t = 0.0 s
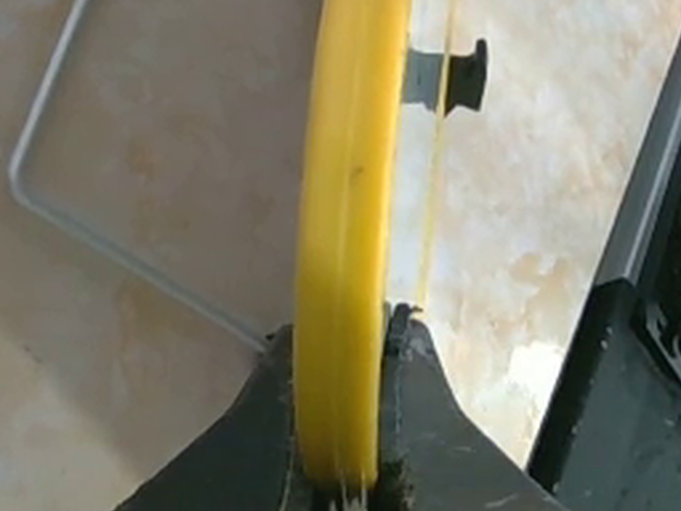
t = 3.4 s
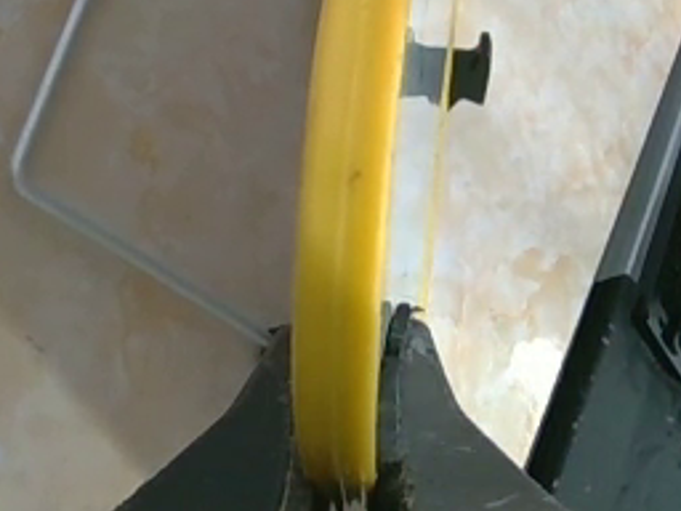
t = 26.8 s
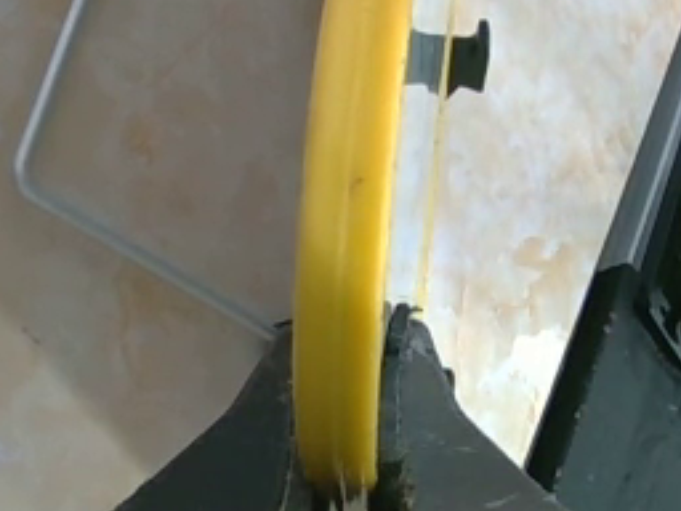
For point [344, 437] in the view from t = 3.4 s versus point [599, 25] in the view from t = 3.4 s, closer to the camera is point [344, 437] in the view from t = 3.4 s.
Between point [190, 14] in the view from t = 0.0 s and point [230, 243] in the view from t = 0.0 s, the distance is eight centimetres.
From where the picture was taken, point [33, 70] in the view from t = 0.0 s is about twenty-nine centimetres away.
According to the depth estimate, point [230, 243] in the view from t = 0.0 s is thirty-three centimetres from the camera.
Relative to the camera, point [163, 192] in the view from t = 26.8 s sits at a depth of thirty-two centimetres.
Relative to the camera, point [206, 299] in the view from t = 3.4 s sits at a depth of thirty-one centimetres.
